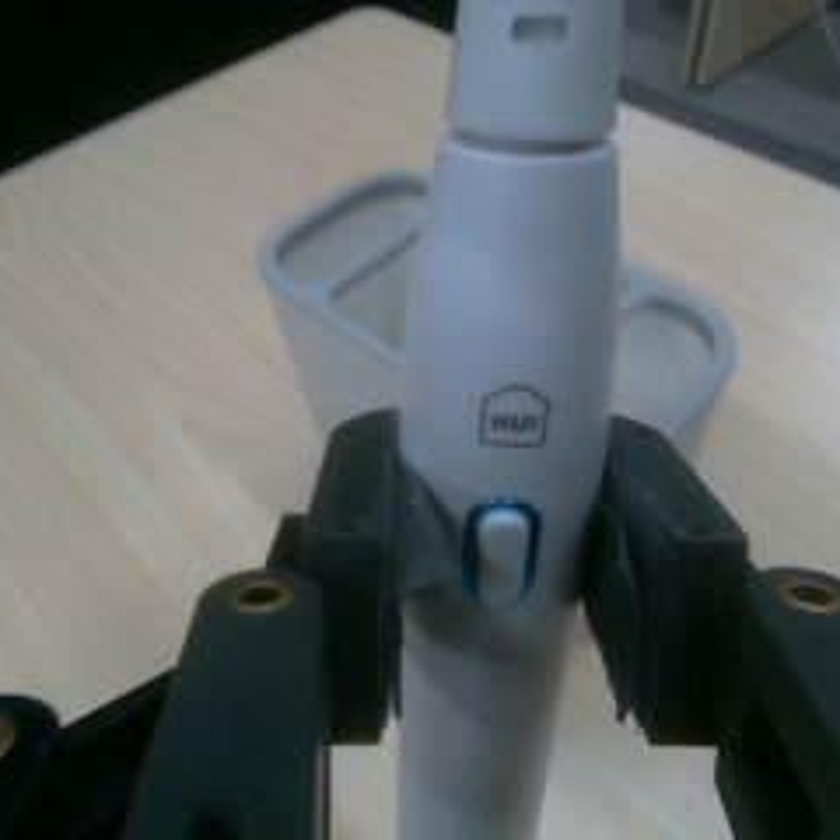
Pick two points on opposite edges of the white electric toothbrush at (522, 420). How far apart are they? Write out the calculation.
Physical span: about 2.4 cm
Endpoints: (399, 410), (605, 427)
Apparent span = sqrt((605 - 399)^2 + (427 - 410)^2) = 207 px
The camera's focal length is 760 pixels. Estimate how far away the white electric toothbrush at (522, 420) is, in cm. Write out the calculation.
Distance from the camera = focal length * physical span / apparent span = 760 * 2.4 / 207 = 8.8 cm
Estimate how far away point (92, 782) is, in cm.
6.3
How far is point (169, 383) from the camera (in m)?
0.378
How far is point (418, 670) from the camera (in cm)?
10.0
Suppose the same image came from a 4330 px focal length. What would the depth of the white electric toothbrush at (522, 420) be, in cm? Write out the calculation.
Distance from the camera = focal length * physical span / apparent span = 4330 * 2.4 / 207 = 50.2 cm
